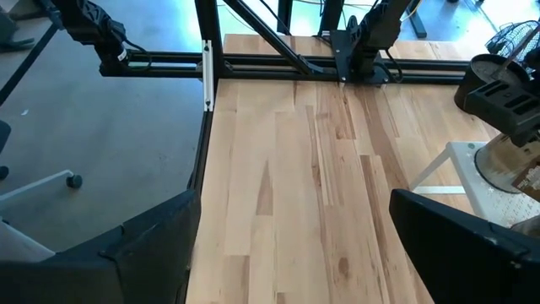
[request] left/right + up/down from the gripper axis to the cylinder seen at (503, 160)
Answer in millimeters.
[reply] right by 282 millimeters; down by 76 millimeters
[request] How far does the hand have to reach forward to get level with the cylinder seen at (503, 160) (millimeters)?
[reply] 228 millimeters
